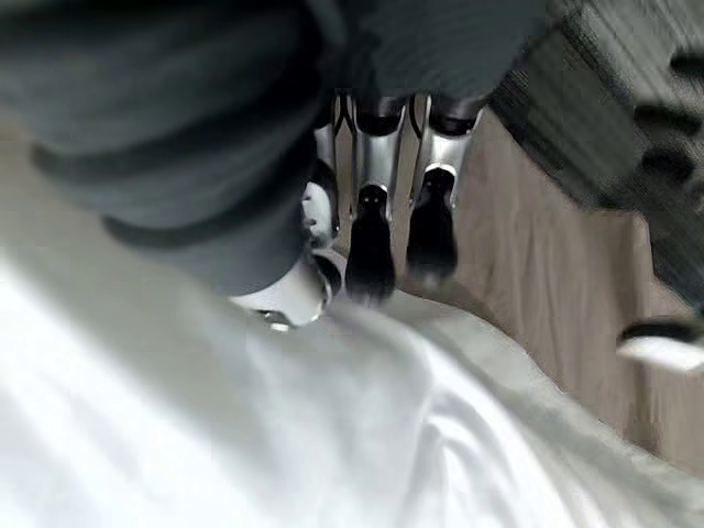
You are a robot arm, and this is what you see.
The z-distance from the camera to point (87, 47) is 3.9 cm.
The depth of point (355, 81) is 7.0 cm.
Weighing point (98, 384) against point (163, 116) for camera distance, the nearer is point (163, 116).
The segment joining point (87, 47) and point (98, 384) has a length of 15.4 cm.
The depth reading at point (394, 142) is 12.6 cm.
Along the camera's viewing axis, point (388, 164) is 13.0 cm out.
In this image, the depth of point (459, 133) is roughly 10.9 cm.
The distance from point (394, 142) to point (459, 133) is 2.6 cm.
